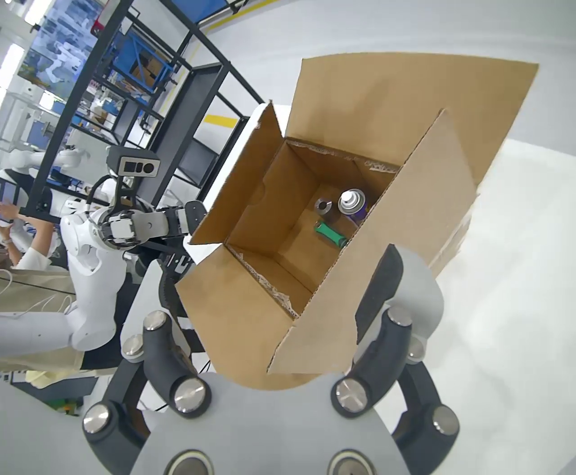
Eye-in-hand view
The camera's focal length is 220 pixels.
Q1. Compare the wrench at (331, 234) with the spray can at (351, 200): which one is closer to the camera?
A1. The spray can.

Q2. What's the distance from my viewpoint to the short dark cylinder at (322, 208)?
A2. 0.445 meters.

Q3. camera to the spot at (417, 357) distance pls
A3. 0.074 meters.

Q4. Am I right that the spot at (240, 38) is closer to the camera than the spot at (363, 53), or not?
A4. No.

